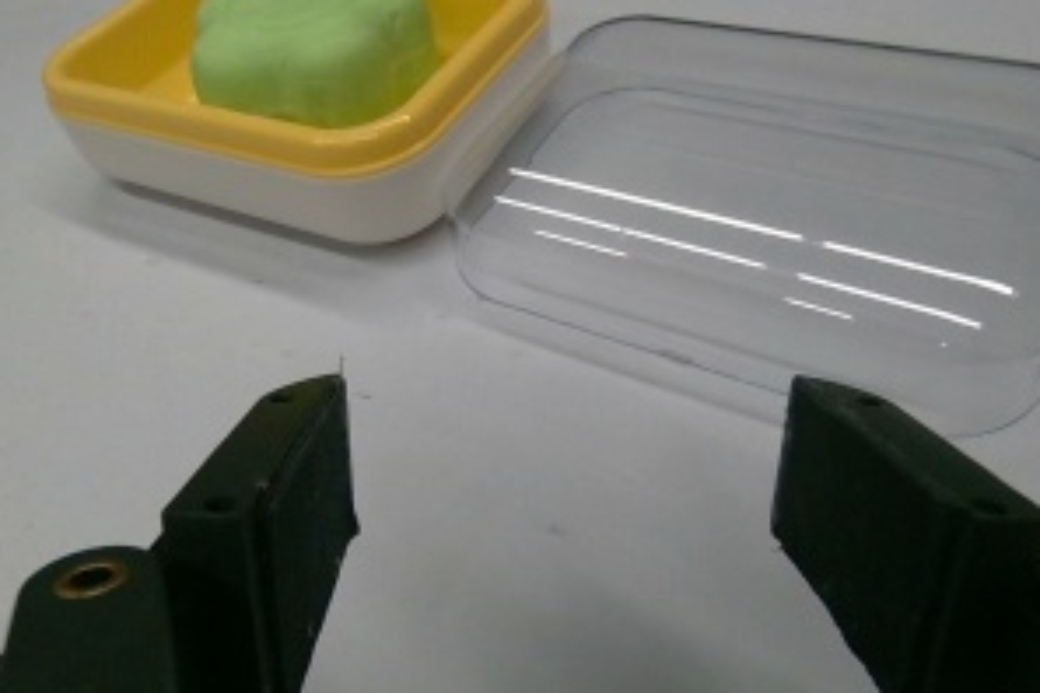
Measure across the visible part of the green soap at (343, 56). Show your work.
Real size ≈ 6.1 cm
Edge pixels: (194, 56), (435, 56)
Apparent size = 435 − 194 = 241 px
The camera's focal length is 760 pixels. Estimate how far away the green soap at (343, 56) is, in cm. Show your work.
Distance from the camera = focal length × real size / apparent size = 760 × 6.1 / 241 = 19.2 cm
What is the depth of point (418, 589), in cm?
13.9
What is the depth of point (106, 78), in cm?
22.5
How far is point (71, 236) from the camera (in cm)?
22.3
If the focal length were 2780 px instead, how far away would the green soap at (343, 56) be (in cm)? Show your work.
Distance from the camera = focal length × real size / apparent size = 2780 × 6.1 / 241 = 70.4 cm
